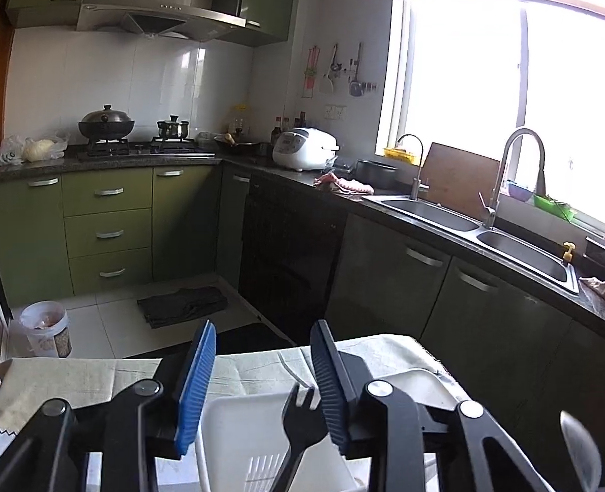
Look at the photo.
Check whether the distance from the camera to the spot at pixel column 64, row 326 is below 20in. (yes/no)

no

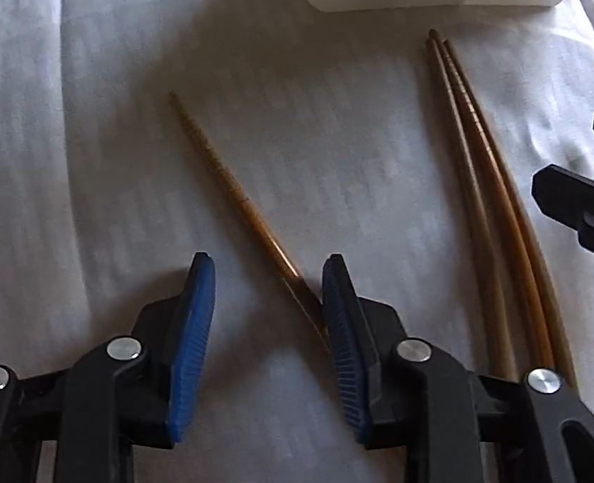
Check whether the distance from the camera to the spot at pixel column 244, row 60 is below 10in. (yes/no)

yes

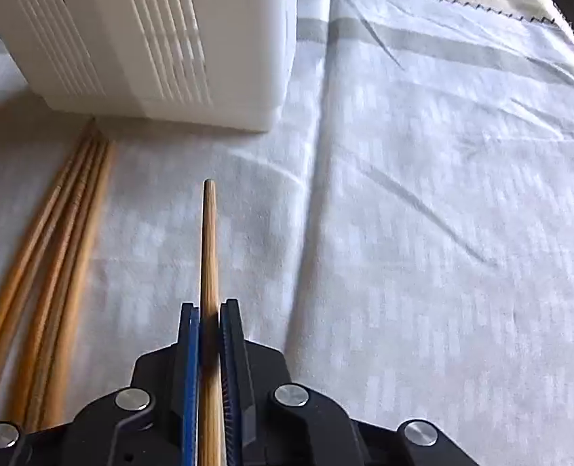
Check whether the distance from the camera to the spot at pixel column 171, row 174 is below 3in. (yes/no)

no

